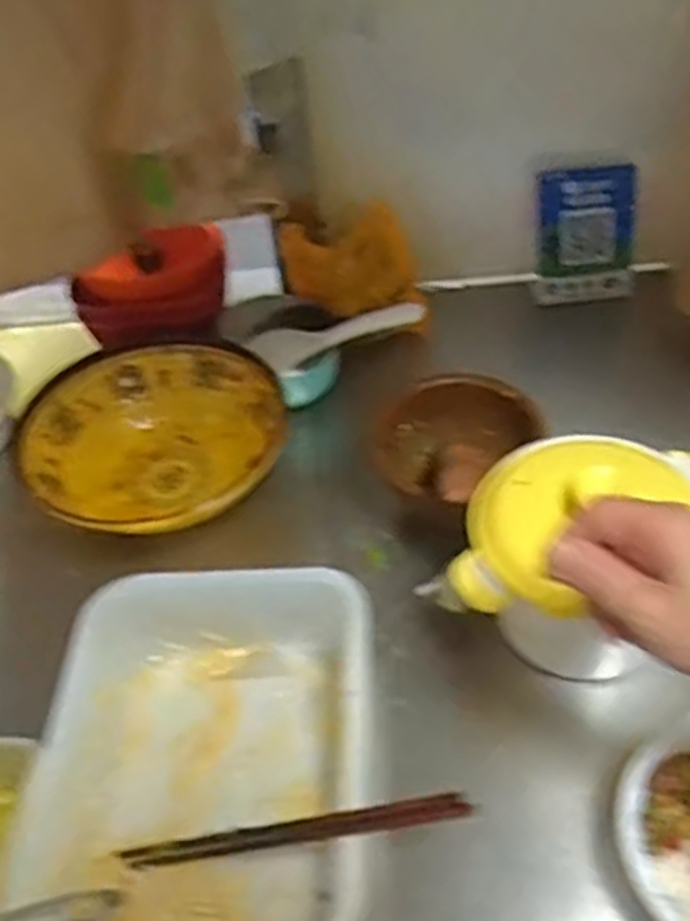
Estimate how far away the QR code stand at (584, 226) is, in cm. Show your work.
Opposite edges: (584, 165), (584, 302)
True size ≈ 15.2 cm
Size in the image = 302 - 165 = 137 px
Focal length ≈ 920 px
Depth = focal length × true size / size in the image = 920 × 15.2 / 137 = 102.1 cm
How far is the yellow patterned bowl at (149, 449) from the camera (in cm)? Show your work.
Opposite edges: (14, 436), (288, 434)
True size ≈ 24.4 cm
Size in the image = √((288 - 14)² + (436 - 434)²) = 274 px
Depth = focal length × true size / size in the image = 920 × 24.4 / 274 = 81.9 cm
